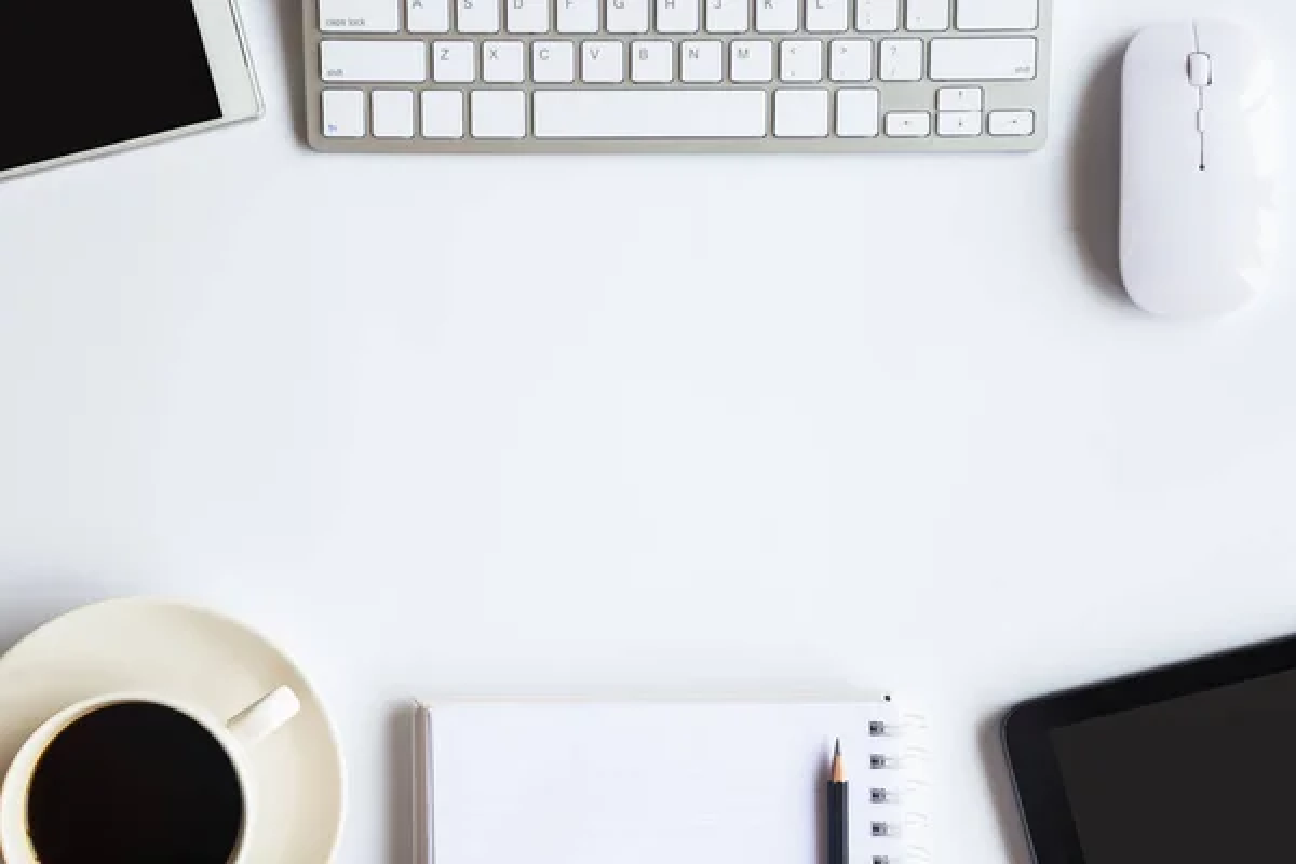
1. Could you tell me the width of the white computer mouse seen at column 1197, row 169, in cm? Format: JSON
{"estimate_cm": 6.0}
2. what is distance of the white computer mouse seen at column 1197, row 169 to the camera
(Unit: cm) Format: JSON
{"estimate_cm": 82.1}
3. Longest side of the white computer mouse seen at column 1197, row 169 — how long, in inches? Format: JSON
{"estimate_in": 4.5}
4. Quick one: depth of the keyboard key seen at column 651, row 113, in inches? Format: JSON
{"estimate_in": 32.8}
